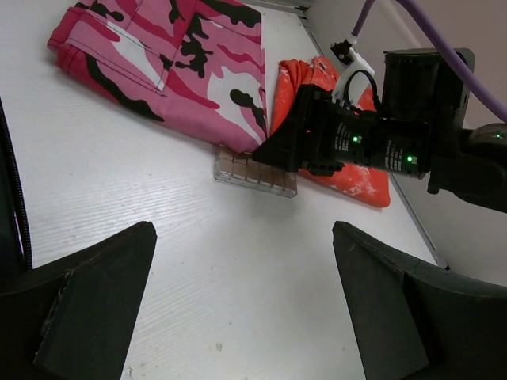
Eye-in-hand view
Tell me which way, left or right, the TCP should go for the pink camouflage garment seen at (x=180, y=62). It's left for the pink camouflage garment seen at (x=180, y=62).
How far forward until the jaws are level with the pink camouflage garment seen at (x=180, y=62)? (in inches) The pink camouflage garment seen at (x=180, y=62): 12.9 inches.
